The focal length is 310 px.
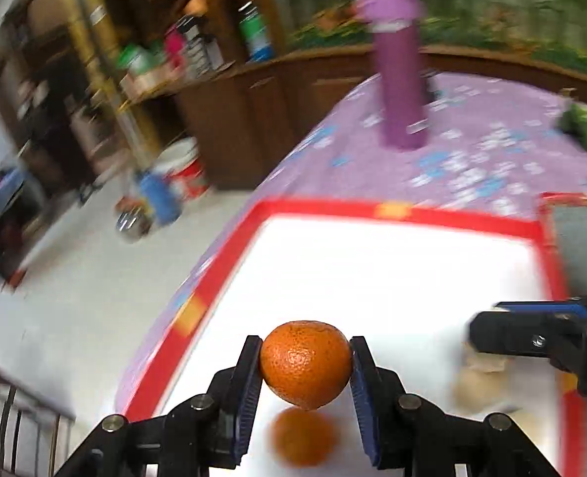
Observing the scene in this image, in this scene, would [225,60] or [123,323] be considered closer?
[123,323]

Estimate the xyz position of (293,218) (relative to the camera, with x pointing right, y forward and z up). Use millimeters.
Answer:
(-1, 286, 19)

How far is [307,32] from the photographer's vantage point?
3.993 feet

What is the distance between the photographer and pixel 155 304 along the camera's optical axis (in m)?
1.315

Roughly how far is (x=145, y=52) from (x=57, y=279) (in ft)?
5.396

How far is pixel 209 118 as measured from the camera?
1488 mm

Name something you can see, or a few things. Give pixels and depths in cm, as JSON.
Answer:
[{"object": "red-rimmed white tray", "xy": [408, 215], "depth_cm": 24.1}, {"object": "orange", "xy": [305, 363], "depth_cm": 9.3}]

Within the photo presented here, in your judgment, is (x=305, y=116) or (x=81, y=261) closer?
(x=305, y=116)

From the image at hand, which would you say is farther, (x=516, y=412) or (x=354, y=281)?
(x=354, y=281)

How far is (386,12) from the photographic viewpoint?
0.250 meters

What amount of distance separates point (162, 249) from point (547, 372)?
173.4cm

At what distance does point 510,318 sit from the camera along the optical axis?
9.0 cm

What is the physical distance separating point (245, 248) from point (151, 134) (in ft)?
6.382

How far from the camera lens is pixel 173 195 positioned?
176.7cm

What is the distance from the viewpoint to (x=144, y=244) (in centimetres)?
169.4

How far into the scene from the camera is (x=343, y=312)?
20.3 cm

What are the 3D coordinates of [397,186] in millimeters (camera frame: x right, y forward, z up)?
(110, 310, 56)

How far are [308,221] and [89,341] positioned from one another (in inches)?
59.39
